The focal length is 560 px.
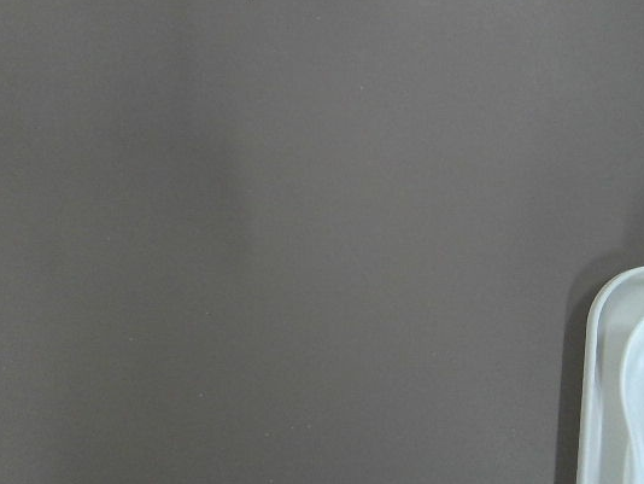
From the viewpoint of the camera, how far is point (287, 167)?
290mm

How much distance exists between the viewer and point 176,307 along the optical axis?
11.20 inches

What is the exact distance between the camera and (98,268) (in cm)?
28.2

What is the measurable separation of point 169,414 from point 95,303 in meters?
0.066

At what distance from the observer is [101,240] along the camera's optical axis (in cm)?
28.3

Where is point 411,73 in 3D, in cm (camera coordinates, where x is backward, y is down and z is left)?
(-29.5, -8.9, -4.7)

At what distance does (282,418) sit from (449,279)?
0.113 metres

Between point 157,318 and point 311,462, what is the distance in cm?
10.8

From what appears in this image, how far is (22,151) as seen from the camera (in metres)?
0.281

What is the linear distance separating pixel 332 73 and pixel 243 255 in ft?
0.344

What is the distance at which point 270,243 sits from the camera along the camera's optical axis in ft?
0.946

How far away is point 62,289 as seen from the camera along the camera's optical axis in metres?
0.281

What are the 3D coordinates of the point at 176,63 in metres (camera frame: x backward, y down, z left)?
(-0.287, -0.090, 0.073)

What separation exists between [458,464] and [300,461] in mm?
84

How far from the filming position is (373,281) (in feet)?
0.958

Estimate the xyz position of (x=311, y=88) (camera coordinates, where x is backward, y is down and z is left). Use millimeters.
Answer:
(-291, -79, 5)

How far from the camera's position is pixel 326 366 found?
28.9 centimetres

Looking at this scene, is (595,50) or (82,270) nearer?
(82,270)

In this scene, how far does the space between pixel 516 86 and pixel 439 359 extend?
0.152 meters

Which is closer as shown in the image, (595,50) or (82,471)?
(82,471)
